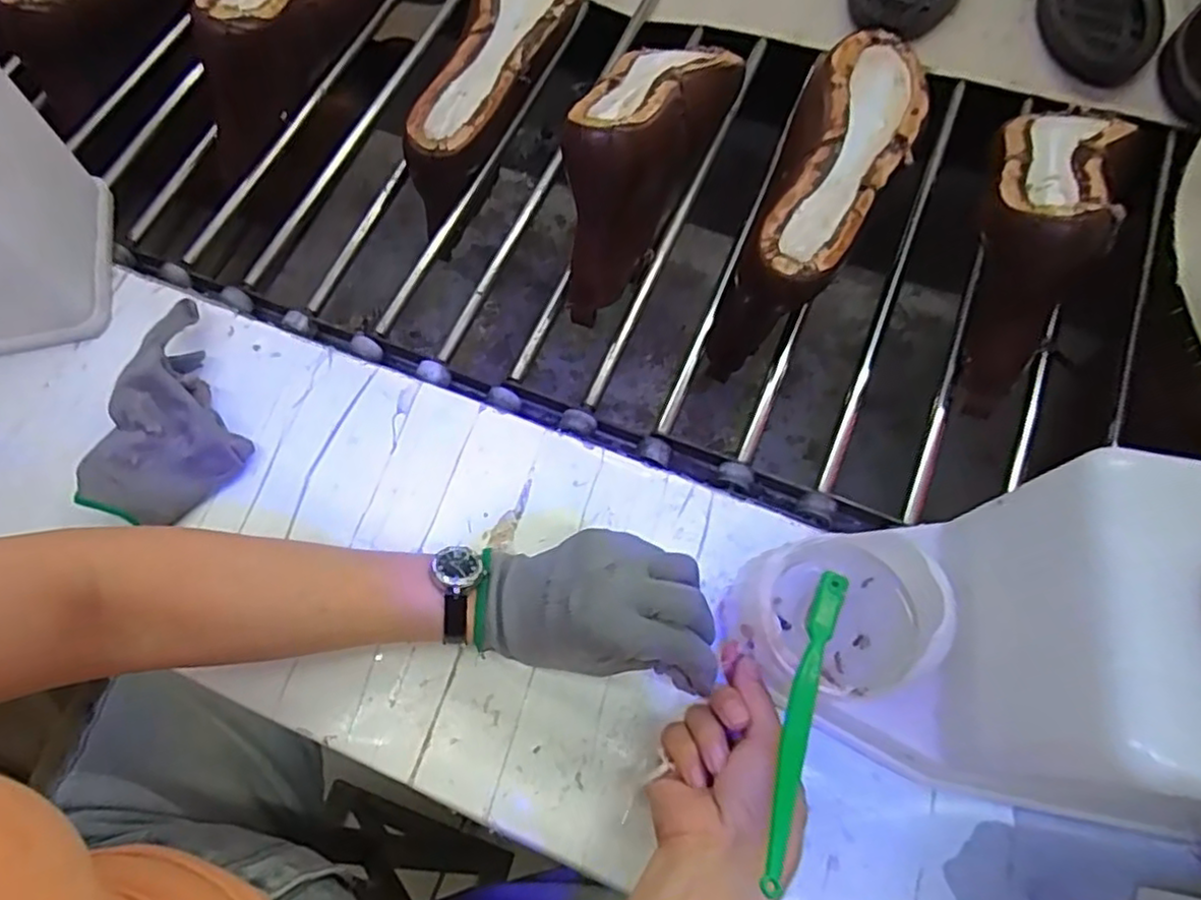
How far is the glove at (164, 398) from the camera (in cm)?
44.8
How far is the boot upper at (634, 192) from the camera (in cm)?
51.7
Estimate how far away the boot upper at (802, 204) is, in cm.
55.5
